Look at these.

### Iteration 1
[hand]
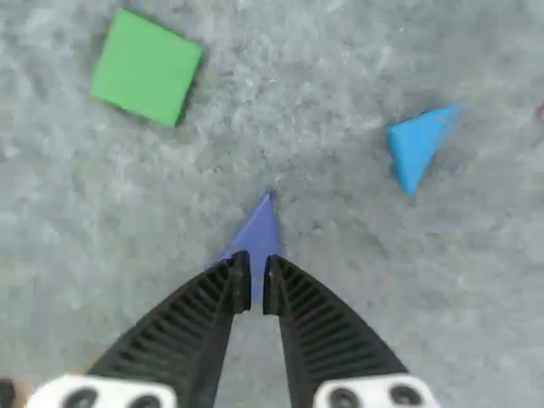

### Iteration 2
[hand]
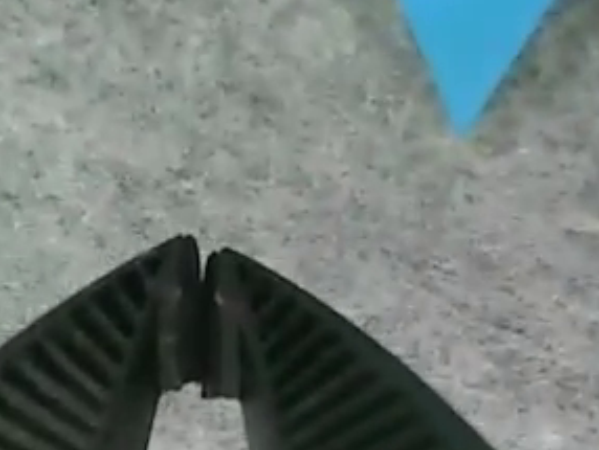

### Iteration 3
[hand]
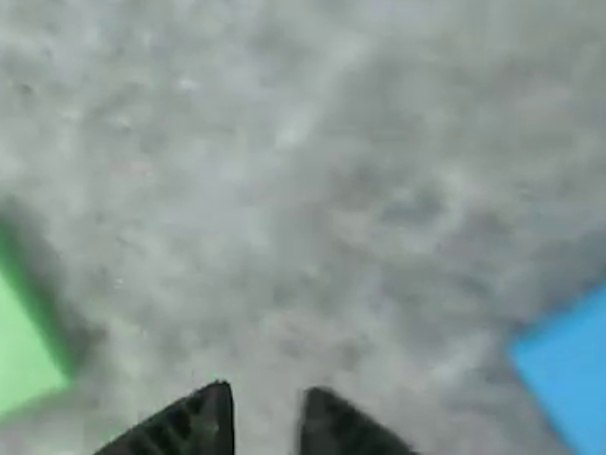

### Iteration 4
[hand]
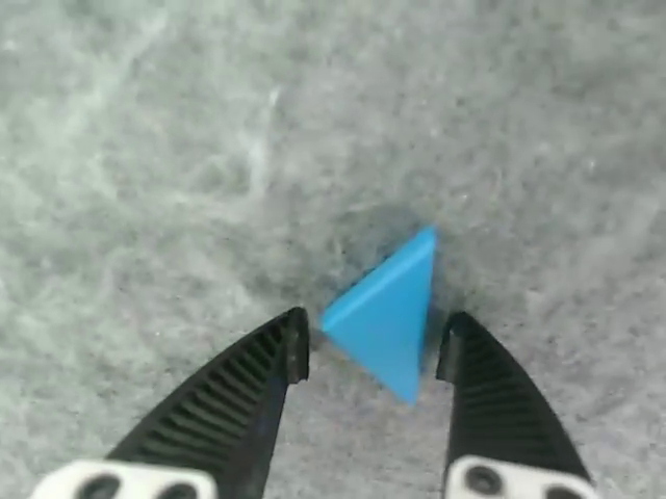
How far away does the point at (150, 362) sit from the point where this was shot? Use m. 0.129
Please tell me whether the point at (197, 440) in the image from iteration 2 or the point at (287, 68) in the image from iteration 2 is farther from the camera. point at (197, 440) in the image from iteration 2
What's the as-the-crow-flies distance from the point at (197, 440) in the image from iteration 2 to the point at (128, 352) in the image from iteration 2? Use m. 0.116
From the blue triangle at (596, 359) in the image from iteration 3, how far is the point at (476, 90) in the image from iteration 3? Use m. 0.056
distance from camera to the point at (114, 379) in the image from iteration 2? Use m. 0.103
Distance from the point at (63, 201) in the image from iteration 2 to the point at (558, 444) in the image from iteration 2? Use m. 0.107
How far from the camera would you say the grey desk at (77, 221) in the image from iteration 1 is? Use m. 0.173
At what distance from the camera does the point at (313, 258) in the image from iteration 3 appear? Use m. 0.151
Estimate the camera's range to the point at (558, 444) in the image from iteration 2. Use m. 0.196
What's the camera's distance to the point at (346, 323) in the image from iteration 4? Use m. 0.113
